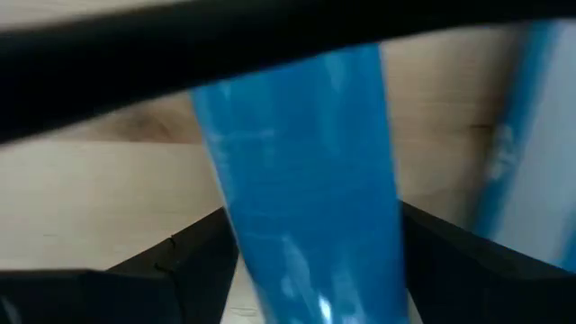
Using the gripper's own axes, the move from the fingertips to the slanted tube at (307, 198) is 1 cm to the left, 2 cm up and 3 cm back.
